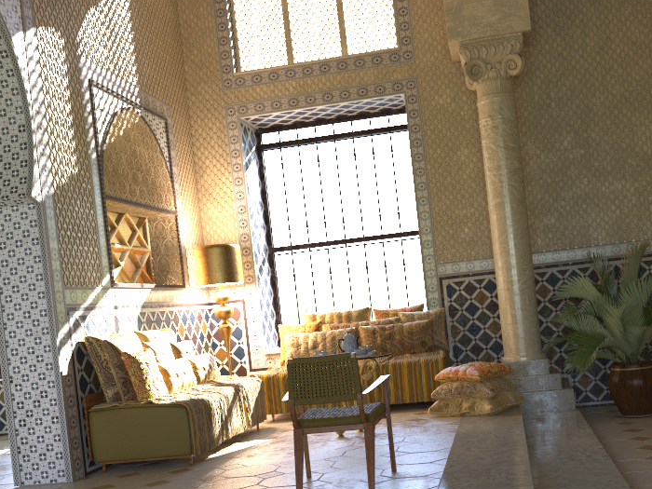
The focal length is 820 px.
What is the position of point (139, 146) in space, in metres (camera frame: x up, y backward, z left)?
(1.39, -12.15, 2.67)

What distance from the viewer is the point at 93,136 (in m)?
10.8

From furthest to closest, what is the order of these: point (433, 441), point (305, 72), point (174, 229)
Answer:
point (305, 72)
point (174, 229)
point (433, 441)

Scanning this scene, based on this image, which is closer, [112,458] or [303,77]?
[112,458]

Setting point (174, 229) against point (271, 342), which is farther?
point (271, 342)

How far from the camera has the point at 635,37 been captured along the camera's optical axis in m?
12.9

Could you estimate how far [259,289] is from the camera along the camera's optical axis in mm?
14059

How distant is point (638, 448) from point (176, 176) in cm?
807

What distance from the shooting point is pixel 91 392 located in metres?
9.81

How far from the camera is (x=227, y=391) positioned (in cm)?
1052

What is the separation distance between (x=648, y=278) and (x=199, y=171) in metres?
7.49

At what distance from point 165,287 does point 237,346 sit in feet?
7.10

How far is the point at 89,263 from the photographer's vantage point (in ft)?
33.5

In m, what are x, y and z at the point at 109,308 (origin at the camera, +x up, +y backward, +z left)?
(-0.82, -10.54, 2.73)

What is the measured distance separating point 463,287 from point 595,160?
9.39 feet

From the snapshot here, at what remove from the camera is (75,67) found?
34.9 feet

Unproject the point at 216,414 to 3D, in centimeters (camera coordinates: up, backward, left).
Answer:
(-206, -991, 132)

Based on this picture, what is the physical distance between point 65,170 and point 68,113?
0.76m

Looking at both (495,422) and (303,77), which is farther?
(303,77)

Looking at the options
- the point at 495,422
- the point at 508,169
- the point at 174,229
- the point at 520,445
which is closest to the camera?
the point at 520,445

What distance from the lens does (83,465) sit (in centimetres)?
938

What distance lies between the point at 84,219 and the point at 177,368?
215 centimetres

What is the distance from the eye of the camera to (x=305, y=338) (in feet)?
42.6
